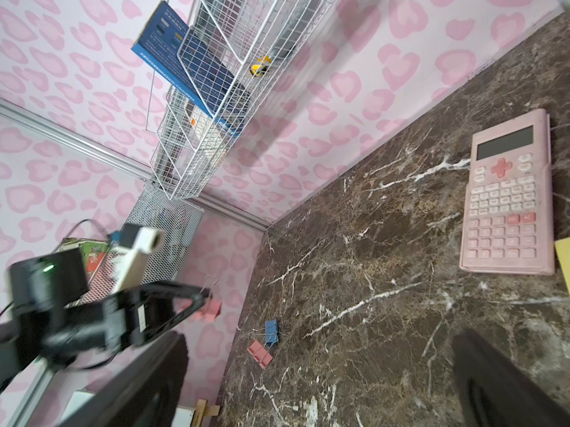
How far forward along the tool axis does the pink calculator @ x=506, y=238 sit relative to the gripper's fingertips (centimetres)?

15.7cm

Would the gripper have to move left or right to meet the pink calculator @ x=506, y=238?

Right

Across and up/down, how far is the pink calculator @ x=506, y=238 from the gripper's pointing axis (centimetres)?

18.2cm to the right, 7.1cm down

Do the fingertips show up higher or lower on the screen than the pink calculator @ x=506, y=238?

Lower

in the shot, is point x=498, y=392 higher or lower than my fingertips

Lower

